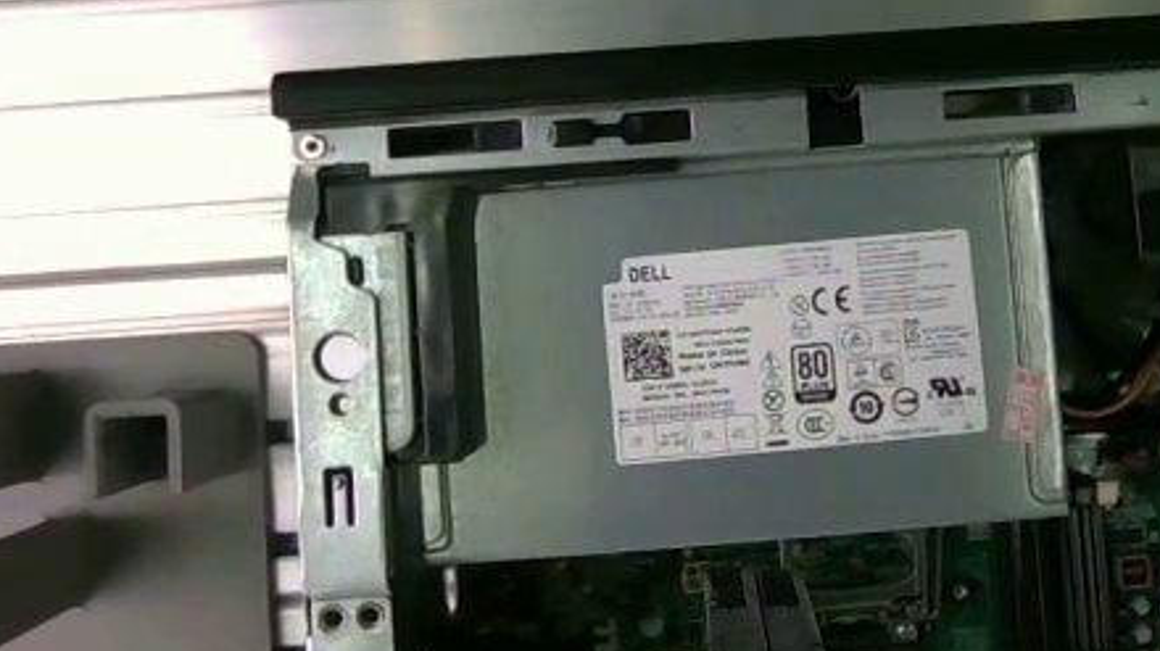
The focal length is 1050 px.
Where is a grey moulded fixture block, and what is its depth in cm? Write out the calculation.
Location: (175, 438)
Opposite edges: (84, 449), (239, 438)
Span in the image = √((239 − 84)² + (449 − 438)²) = 155 px
Actual span ≈ 4.8 cm
Distance from the camera = focal length × actual span / span in the image = 1050 × 4.8 / 155 = 32.5 cm
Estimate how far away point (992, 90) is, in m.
0.212
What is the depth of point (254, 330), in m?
0.371
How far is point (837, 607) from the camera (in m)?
0.346
